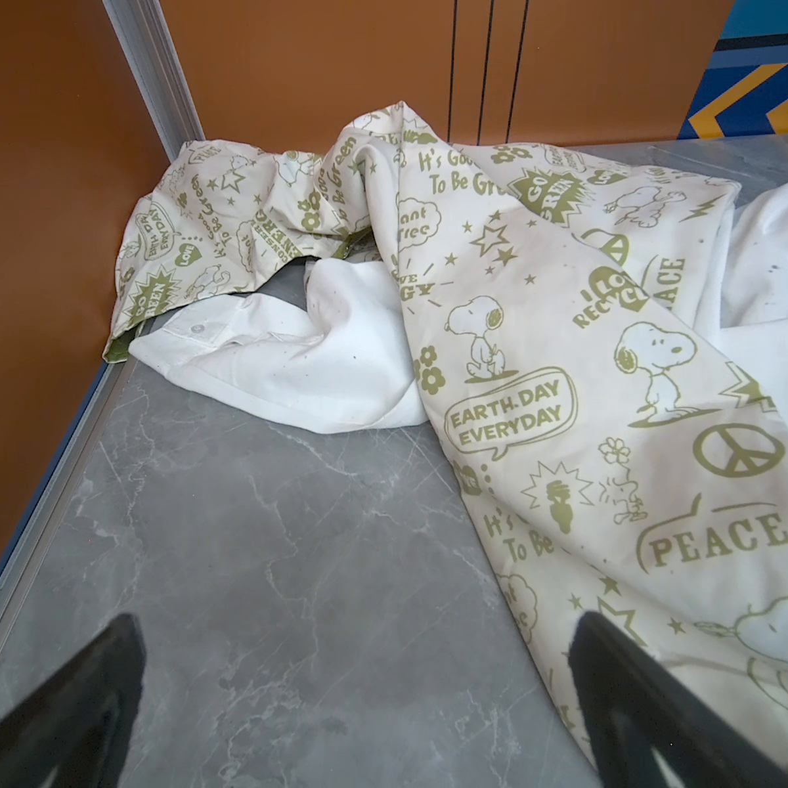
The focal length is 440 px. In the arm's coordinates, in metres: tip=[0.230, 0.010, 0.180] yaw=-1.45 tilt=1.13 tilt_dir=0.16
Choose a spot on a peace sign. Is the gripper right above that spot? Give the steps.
Peace sign: at (733, 450)
Where the gripper would land: (392, 710)
Offset right in the image ≈ 0.159 m
Offset up in the image ≈ 0.078 m
Image right, in the arm's axes = (cos(yaw), sin(yaw)) = (cos(-1.45), sin(-1.45)) = (0.121, -0.993)
Image up, in the arm's axes = (-sin(yaw), cos(yaw)) = (0.993, 0.121)
Move = offset right × image right + offset up × image up = 0.159 × (0.121, -0.993) + 0.078 × (0.993, 0.121) = (0.097, -0.148) m
New position = tip + move = (0.230, 0.010) + (0.097, -0.148) = (0.327, -0.138) m
Distance to move = √(0.097² + (-0.148)²) = 0.177 m
Lined up (within 0.02 m)? 0.177 ≥ 0.02, so no
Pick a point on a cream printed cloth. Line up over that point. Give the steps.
Cream printed cloth: at (649, 504)
Where the gripper would land: (392, 710)
Offset right in the image ≈ 0.127 m
Offset up in the image ≈ 0.066 m
Image right, in the arm's axes = (cos(yaw), sin(yaw)) = (cos(-1.45), sin(-1.45)) = (0.121, -0.993)
Image up, in the arm's axes = (-sin(yaw), cos(yaw)) = (0.993, 0.121)
Move = offset right × image right + offset up × image up = 0.127 × (0.121, -0.993) + 0.066 × (0.993, 0.121) = (0.081, -0.118) m
New position = tip + move = (0.230, 0.010) + (0.081, -0.118) = (0.311, -0.108) m
Distance to move = √(0.081² + (-0.118)²) = 0.143 m
Lined up to begin with (within 0.02 m)? 0.143 ≥ 0.02, so no
